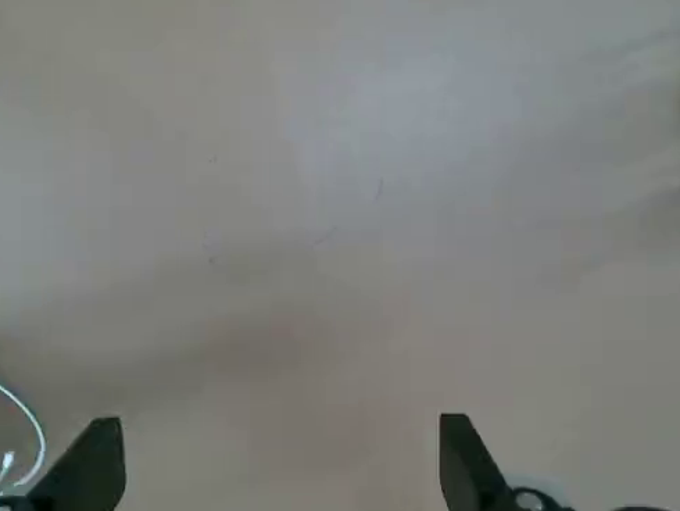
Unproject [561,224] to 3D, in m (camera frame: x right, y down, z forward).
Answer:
(0.239, -0.034, 0.589)

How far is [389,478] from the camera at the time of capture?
62.4 centimetres

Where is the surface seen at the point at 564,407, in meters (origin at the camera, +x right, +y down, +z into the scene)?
(0.251, 0.170, 0.620)

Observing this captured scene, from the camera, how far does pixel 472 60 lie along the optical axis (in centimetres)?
56.0

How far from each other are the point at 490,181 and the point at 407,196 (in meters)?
0.091

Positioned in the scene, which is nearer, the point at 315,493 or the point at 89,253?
the point at 89,253

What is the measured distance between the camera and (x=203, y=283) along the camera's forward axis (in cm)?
58.3

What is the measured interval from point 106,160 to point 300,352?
296 mm

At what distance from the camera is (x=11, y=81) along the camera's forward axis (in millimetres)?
543

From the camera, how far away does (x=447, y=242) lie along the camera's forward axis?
58.7cm

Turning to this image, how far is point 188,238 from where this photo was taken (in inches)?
22.64

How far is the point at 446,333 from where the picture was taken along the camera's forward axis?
602mm

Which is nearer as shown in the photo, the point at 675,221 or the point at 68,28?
the point at 68,28

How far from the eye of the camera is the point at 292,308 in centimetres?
59.1

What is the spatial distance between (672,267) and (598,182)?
0.126 m

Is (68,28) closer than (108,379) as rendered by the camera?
Yes

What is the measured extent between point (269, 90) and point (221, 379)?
320 millimetres

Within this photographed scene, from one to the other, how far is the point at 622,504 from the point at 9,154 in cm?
78.9

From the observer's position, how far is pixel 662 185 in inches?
23.13

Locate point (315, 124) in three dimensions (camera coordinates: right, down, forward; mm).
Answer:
(-26, -139, 564)

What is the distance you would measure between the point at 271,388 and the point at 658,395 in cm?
43.4
